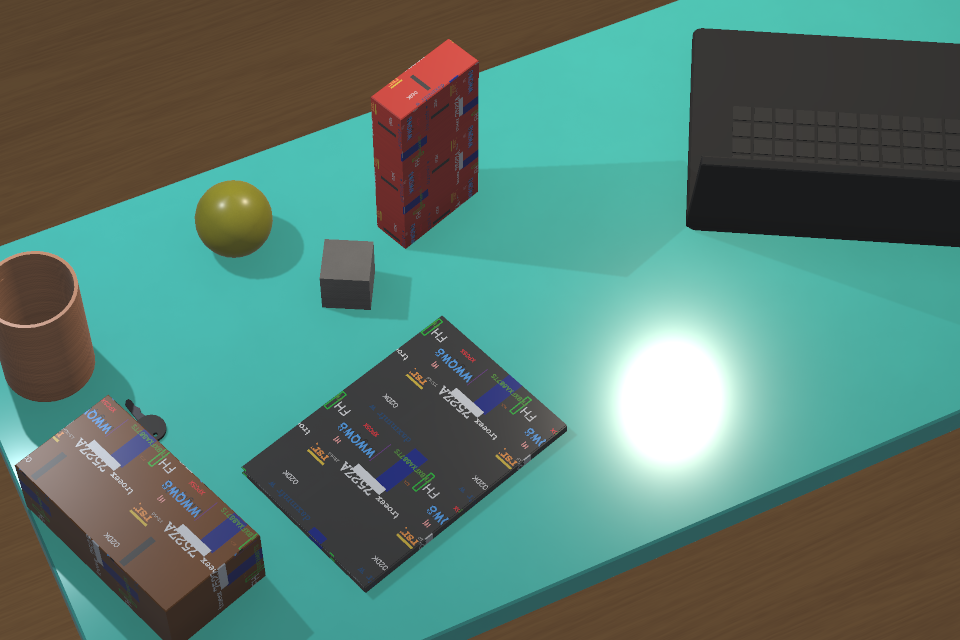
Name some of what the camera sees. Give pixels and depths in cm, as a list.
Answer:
- box [141, 521]: 180.9 cm

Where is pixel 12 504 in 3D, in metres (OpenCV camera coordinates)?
(-0.566, 0.223, 2.843)

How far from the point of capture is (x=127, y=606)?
1.84 m

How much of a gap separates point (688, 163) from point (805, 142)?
0.11m

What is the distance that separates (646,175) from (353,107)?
1175 mm

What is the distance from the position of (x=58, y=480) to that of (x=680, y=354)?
0.53 meters

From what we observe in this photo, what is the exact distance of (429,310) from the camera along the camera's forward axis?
2.00m

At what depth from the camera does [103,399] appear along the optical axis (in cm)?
187.4

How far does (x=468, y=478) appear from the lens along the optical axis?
74.69 inches

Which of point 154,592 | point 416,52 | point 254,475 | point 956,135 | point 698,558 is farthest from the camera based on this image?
point 416,52

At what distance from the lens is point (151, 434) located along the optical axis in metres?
1.93

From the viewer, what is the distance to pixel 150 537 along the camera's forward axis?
180.1 cm

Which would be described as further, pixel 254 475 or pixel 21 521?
pixel 21 521

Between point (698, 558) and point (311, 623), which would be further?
point (698, 558)

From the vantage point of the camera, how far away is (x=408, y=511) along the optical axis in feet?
6.17

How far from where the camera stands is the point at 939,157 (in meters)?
2.09

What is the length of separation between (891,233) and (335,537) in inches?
21.71

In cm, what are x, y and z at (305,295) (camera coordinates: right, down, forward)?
(-15.0, -2.1, 201.4)
